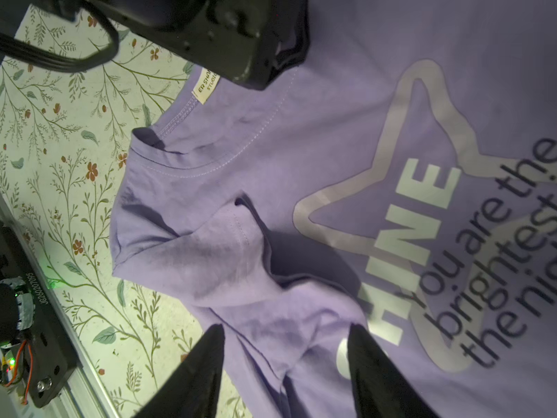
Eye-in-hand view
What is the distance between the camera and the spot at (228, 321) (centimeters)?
Roughly 18.6 centimeters.

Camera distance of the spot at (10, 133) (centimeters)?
Roughly 31.6 centimeters from the viewpoint.

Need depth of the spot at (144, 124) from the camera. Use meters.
That's 0.235 meters.

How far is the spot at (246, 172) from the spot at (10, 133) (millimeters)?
350 millimeters

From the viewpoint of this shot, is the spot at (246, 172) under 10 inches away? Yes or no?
yes

